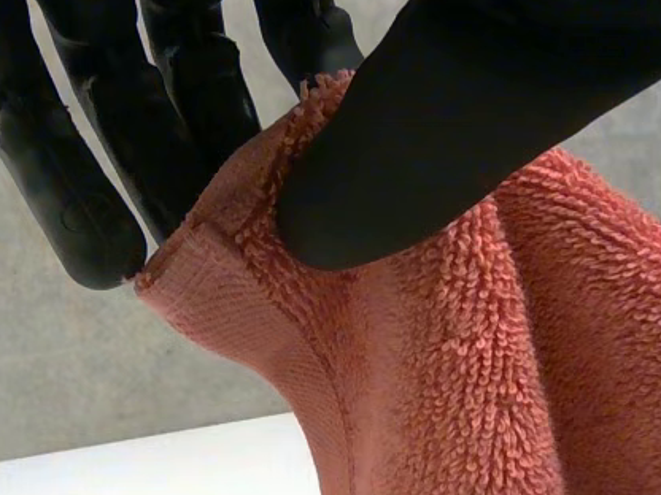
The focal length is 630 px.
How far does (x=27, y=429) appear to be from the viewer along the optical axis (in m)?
0.69

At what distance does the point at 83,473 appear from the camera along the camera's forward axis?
0.64m

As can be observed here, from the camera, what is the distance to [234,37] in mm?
730

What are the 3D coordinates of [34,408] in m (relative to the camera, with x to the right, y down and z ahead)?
(-0.348, 0.189, 0.692)

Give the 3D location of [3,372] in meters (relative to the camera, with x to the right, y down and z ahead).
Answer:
(-0.377, 0.144, 0.680)

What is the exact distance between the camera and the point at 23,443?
69.0cm

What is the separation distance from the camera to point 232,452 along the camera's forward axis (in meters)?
0.67

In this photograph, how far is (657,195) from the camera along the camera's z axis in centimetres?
91.1

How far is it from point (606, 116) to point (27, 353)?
797mm

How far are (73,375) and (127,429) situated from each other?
0.304 feet

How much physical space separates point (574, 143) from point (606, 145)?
0.05 meters

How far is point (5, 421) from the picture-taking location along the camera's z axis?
684 millimetres

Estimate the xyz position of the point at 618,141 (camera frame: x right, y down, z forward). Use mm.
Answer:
(386, -141, 886)

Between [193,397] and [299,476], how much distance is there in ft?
0.66

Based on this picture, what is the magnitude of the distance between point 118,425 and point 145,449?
55 mm

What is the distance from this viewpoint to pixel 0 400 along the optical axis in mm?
681

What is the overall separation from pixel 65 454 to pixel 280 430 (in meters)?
0.25

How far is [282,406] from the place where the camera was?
774mm
